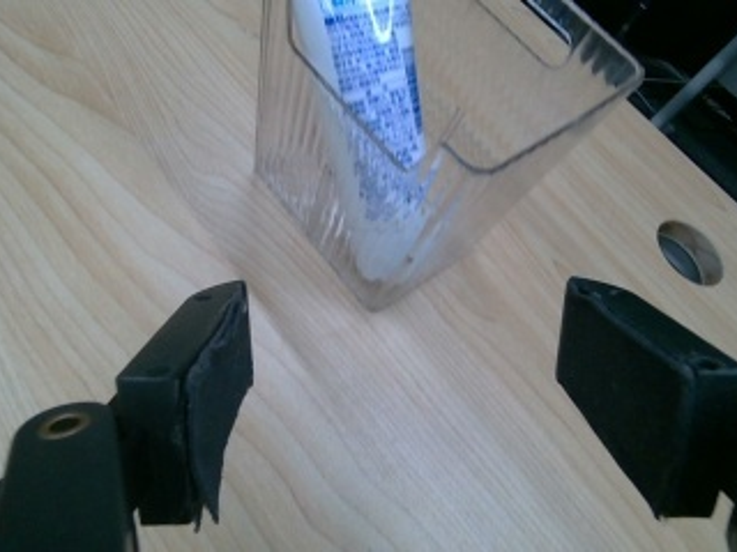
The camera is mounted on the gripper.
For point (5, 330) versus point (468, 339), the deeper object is point (468, 339).
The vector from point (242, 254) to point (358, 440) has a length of 9.6 cm.
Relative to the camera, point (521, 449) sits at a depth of 21.9 cm.
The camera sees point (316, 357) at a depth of 21.3 cm.
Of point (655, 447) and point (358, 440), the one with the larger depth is point (358, 440).
